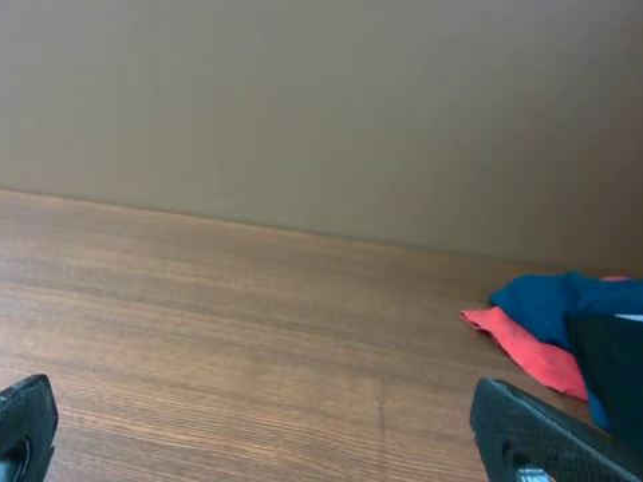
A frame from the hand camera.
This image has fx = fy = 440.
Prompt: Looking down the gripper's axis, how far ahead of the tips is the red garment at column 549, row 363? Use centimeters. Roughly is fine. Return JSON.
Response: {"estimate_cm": 24}

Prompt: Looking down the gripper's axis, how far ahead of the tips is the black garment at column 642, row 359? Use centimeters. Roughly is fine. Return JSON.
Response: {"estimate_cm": 21}

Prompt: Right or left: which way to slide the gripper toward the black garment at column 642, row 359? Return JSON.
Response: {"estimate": "right"}

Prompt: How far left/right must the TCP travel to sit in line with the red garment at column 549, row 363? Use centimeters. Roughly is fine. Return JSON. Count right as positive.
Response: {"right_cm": 25}

